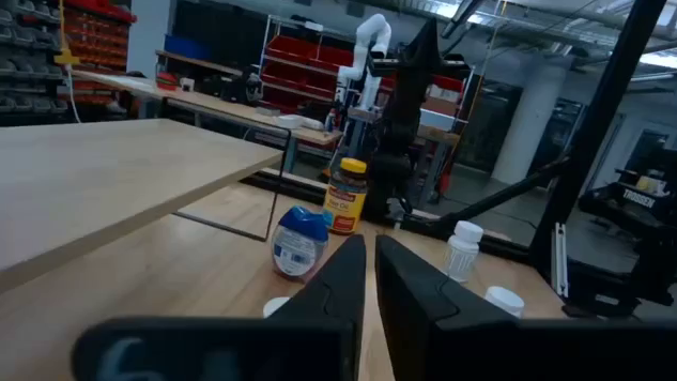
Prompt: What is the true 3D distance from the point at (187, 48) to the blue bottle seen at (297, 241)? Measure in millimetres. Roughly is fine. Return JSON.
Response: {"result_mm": 5362}

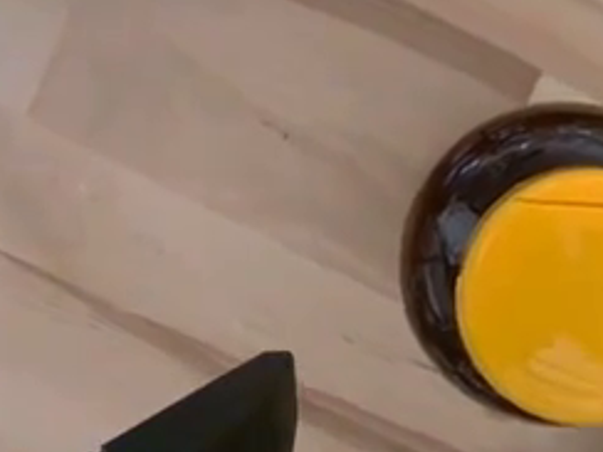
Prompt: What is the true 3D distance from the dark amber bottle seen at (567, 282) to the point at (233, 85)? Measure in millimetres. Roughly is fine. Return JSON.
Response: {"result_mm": 170}

